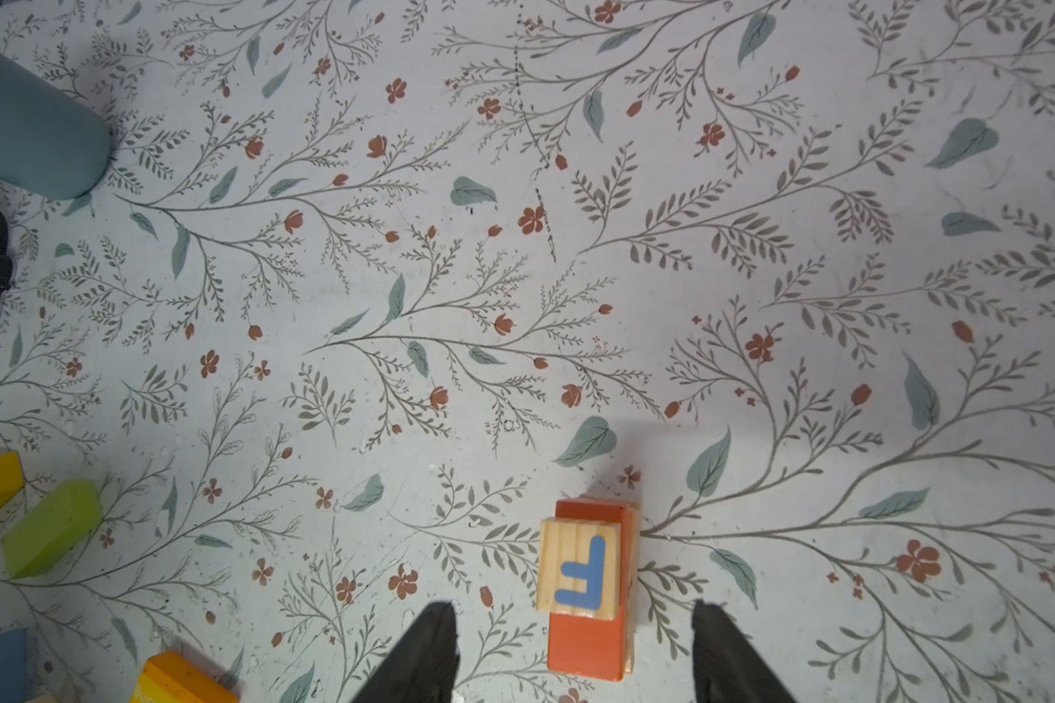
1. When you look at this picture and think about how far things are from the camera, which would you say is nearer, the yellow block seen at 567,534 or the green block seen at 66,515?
the yellow block
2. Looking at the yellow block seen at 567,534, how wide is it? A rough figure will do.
0.03 m
